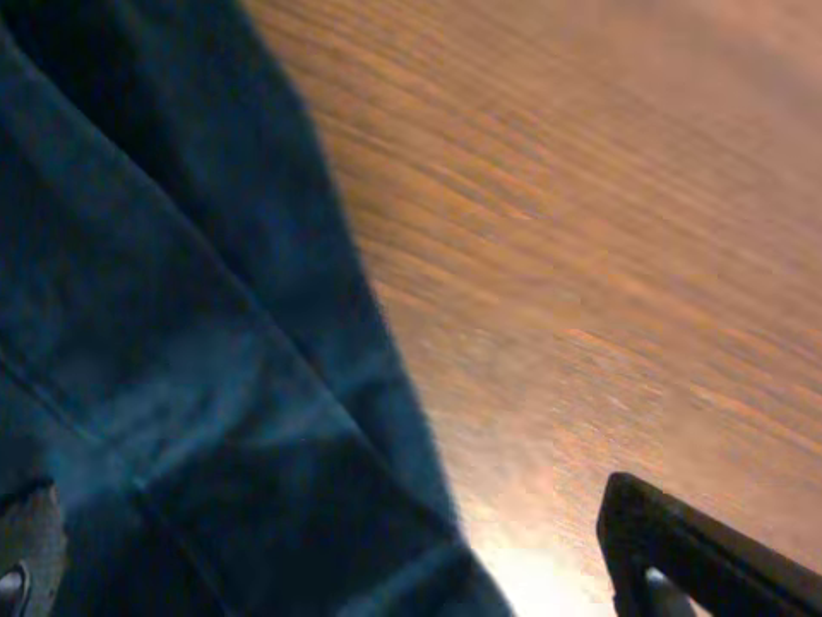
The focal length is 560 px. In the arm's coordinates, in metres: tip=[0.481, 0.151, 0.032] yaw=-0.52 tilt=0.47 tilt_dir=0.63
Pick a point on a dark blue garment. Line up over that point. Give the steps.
Dark blue garment: pixel (84, 317)
Spot straight below the gripper: (298, 445)
Error right in the image ≈ -0.047 m
Error up in the image ≈ 0.030 m
Image right, in the arm's axes = (cos(yaw), sin(yaw)) = (cos(-0.52), sin(-0.52)) = (0.868, -0.497)
Image up, in the arm's axes = (-sin(yaw), cos(yaw)) = (0.497, 0.868)
Move = error right × image right + error up × image up = -0.047 × (0.868, -0.497) + 0.030 × (0.497, 0.868) = (-0.026, 0.049) m
Target = tip + move = (0.481, 0.151) + (-0.026, 0.049) = (0.455, 0.200) m
Distance to move = √((-0.026)² + 0.049²) = 0.055 m
Lined up already (within 0.02 m)? 0.055 ≥ 0.02, so no
